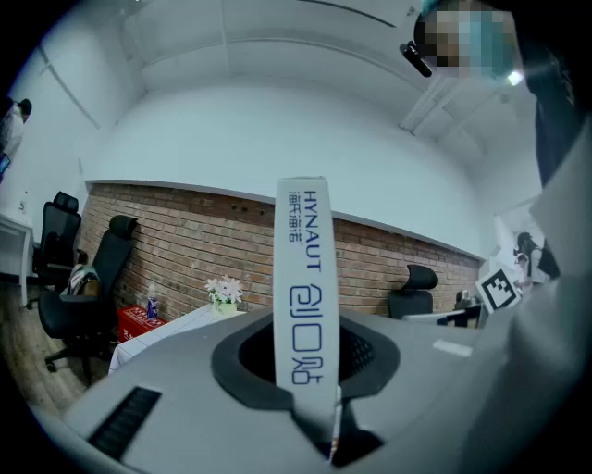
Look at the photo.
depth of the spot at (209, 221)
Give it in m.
Roughly 0.836 m from the viewpoint.
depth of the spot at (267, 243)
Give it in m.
Roughly 0.858 m from the viewpoint.
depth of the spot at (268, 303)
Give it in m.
Roughly 0.780 m from the viewpoint.
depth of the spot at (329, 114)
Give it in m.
Roughly 1.026 m from the viewpoint.
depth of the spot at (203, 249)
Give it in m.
Roughly 0.795 m from the viewpoint.
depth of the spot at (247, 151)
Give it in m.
Roughly 0.831 m from the viewpoint.
